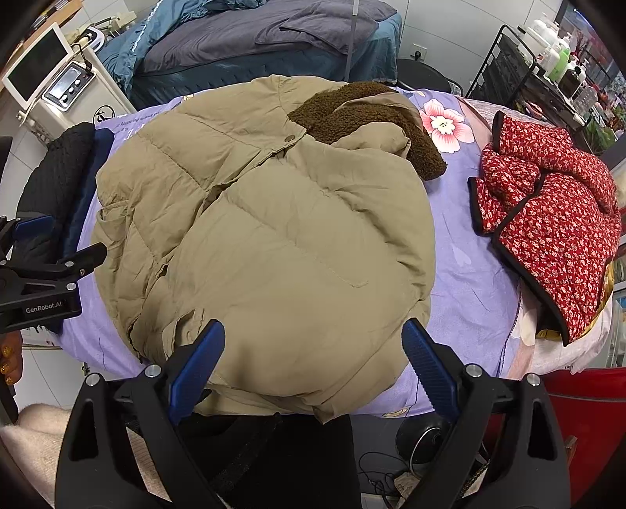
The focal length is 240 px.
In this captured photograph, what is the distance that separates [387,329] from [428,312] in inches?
3.20

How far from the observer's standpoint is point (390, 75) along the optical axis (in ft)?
2.391

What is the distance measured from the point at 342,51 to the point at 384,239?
71.4 centimetres

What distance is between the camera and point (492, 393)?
5.1 centimetres

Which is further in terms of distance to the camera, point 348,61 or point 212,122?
point 348,61

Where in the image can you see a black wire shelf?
[509, 67]

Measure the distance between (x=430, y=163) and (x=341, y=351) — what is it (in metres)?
0.312

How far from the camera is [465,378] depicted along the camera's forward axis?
63 millimetres

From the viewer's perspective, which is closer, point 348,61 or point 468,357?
point 468,357

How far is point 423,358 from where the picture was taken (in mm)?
88

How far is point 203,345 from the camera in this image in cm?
8.9

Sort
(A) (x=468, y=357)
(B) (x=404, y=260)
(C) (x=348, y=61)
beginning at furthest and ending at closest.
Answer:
(C) (x=348, y=61)
(A) (x=468, y=357)
(B) (x=404, y=260)

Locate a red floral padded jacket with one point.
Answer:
(548, 219)

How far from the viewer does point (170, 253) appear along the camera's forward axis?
0.243 meters

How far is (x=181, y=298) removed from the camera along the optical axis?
178mm

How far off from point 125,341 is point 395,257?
1.311 ft

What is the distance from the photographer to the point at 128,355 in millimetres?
289

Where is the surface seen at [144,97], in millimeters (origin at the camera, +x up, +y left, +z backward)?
(920, 1019, -946)

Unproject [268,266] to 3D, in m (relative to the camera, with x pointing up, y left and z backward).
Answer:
(-0.012, 0.034, -0.180)
